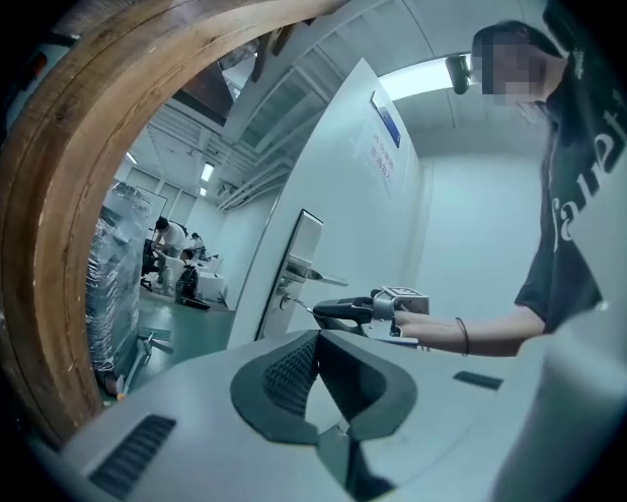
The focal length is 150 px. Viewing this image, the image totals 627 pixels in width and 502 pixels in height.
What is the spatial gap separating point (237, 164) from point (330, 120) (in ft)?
10.877

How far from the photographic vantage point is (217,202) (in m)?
4.159

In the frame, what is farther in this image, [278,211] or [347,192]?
[347,192]

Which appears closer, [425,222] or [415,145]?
[425,222]

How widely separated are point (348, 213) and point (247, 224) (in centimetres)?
363.9

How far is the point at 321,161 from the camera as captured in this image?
1.174ft

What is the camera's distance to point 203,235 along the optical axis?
400.3 centimetres

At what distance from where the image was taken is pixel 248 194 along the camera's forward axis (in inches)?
140.66

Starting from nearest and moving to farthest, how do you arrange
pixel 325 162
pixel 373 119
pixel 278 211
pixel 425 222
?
pixel 278 211
pixel 325 162
pixel 373 119
pixel 425 222

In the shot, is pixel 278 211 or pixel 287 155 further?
pixel 287 155

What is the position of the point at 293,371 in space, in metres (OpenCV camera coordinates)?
(-0.012, 0.070, 0.074)

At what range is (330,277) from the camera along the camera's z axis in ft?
1.129

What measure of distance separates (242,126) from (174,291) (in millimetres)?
2587

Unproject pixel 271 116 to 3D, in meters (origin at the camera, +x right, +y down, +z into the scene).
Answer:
(-0.528, -1.704, 1.537)

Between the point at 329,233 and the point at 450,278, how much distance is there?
82.0 centimetres

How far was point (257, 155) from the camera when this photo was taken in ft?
6.972

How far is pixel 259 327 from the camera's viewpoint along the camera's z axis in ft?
1.014

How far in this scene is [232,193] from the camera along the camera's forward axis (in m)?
3.774

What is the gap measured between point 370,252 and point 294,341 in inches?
20.49

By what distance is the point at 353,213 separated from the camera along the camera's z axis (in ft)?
1.507

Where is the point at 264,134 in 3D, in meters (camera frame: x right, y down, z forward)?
(-0.714, -1.708, 1.878)

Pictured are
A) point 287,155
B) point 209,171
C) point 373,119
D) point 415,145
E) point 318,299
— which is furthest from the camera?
point 209,171

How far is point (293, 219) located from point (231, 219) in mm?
4901
